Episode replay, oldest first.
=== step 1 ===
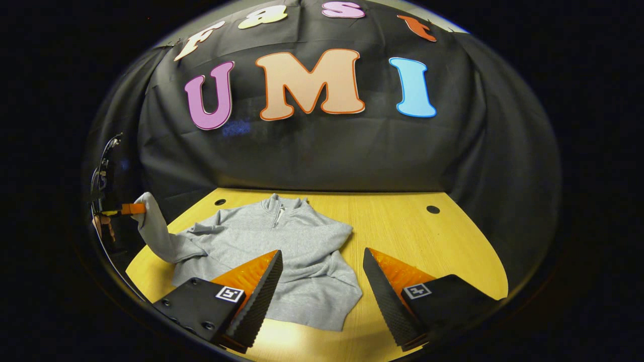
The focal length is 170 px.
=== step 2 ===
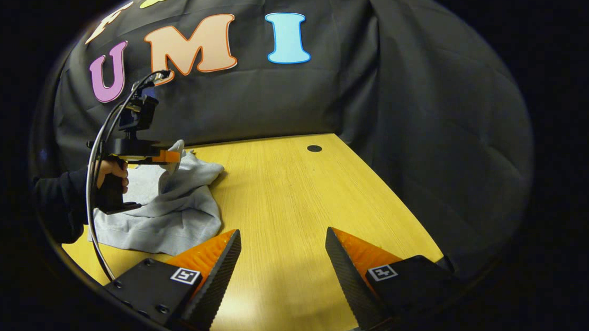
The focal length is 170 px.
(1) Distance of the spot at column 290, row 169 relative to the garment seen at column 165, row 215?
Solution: 0.368m
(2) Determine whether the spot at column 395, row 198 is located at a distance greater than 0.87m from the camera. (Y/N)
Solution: N
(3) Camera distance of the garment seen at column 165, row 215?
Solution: 0.291m
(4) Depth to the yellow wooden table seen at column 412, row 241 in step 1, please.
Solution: 0.360m
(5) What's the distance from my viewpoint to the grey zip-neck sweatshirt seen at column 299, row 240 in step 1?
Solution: 0.364m
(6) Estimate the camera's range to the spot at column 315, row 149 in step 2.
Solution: 0.607m
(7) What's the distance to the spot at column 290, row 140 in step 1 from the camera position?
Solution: 0.572m
